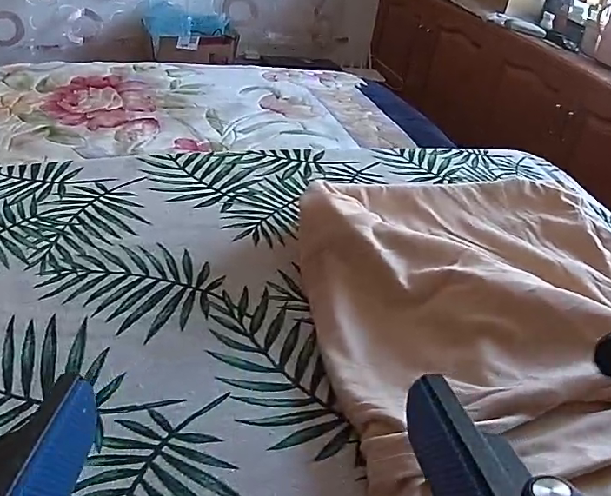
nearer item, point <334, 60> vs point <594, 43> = point <594, 43>
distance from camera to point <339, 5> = 2.05 meters
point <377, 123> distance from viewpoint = 1.25 meters
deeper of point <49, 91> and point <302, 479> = point <49, 91>
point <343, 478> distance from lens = 0.21 meters
